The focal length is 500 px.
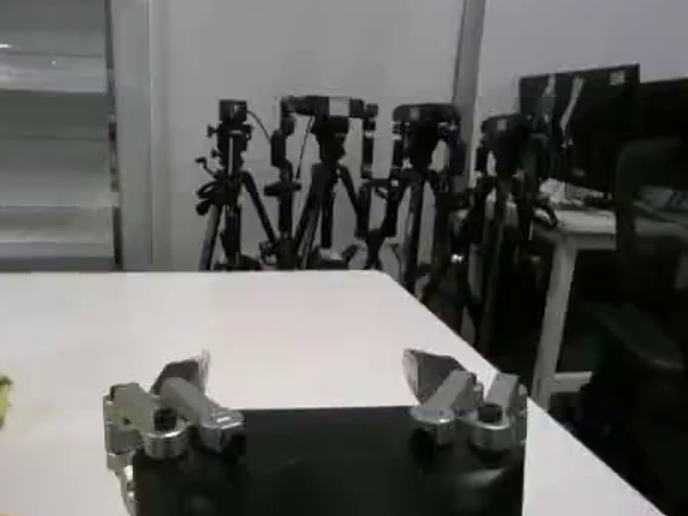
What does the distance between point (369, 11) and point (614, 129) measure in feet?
2.856

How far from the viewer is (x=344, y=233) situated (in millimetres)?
1621

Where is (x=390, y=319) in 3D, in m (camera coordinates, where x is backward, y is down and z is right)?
(-0.585, 0.072, 0.052)

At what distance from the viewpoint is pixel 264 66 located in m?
1.657

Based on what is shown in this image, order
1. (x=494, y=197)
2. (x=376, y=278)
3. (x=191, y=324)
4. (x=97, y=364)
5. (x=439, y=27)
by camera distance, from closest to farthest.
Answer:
(x=97, y=364) < (x=191, y=324) < (x=376, y=278) < (x=494, y=197) < (x=439, y=27)

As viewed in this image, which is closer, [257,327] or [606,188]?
[257,327]

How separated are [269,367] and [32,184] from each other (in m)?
1.293

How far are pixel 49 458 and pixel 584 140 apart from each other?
1.614 m

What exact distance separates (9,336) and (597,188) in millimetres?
1585

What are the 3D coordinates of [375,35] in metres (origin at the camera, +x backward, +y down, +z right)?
(-1.740, -0.777, 0.105)

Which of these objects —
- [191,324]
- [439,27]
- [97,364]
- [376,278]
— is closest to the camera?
[97,364]

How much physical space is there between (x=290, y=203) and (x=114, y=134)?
0.481 meters

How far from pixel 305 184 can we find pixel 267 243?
37.3 cm

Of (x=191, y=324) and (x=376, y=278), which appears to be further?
(x=376, y=278)

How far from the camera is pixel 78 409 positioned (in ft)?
1.172

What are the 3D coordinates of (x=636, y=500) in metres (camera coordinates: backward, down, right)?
(-0.318, 0.150, 0.180)

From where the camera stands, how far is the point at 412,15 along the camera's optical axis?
69.31 inches

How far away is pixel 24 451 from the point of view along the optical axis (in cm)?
30.7

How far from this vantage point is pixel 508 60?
1875 mm

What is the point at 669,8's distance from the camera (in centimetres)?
198.7

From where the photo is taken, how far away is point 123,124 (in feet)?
3.345

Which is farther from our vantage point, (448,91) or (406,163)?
(448,91)

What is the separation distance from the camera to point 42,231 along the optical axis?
115.5 cm
